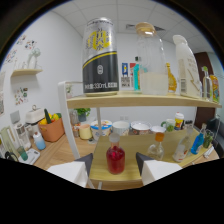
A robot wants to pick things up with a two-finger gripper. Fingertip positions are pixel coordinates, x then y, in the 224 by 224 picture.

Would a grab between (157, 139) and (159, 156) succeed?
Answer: Yes

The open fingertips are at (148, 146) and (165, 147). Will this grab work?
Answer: Yes

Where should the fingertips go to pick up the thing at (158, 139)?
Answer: [[146, 141], [168, 151]]

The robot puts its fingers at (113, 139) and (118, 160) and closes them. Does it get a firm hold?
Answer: Yes

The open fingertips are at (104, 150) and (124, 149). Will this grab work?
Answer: Yes

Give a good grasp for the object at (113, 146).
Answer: [[101, 151], [127, 150]]

